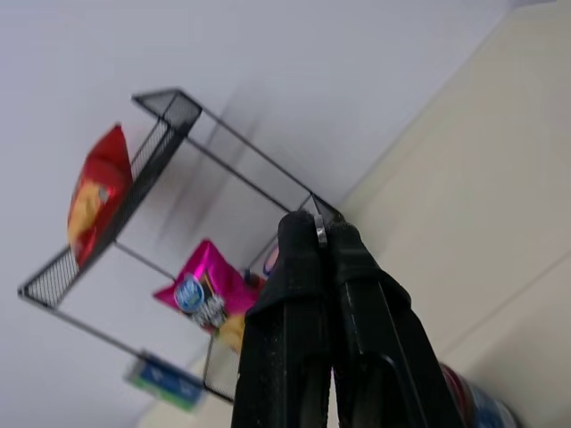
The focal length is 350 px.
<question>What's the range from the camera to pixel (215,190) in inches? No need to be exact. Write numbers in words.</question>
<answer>twenty-six inches</answer>
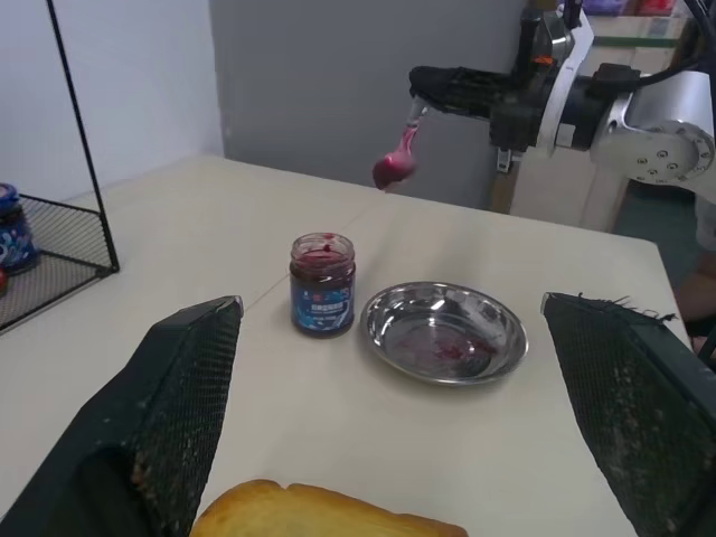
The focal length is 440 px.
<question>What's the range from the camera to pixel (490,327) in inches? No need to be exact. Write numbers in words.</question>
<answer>fifteen inches</answer>
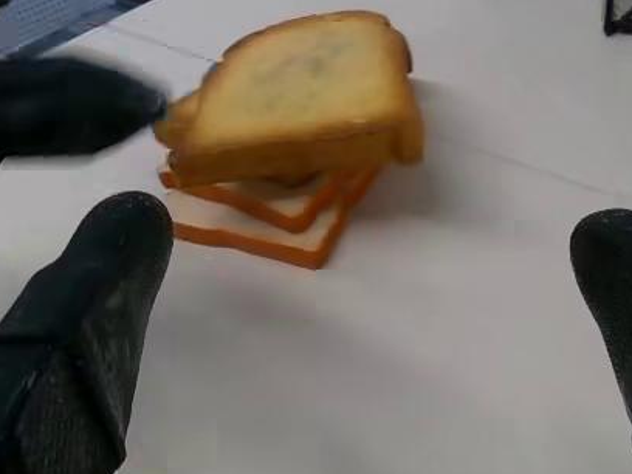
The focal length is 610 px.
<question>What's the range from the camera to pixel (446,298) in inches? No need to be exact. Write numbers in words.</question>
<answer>ten inches</answer>
